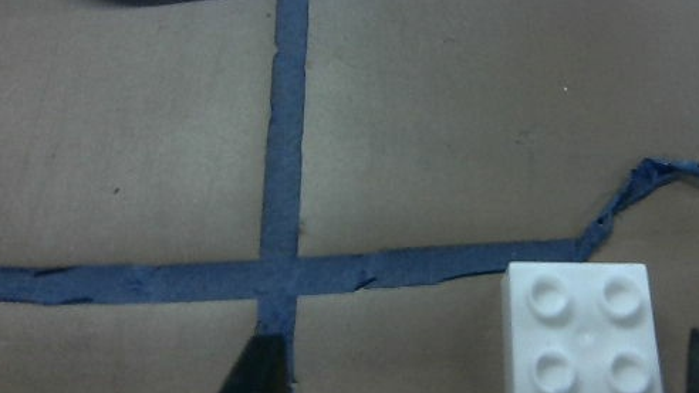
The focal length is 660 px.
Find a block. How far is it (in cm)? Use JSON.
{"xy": [581, 358], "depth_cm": 14.5}
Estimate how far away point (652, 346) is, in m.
0.146
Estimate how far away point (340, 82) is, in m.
0.199
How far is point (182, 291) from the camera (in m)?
0.171
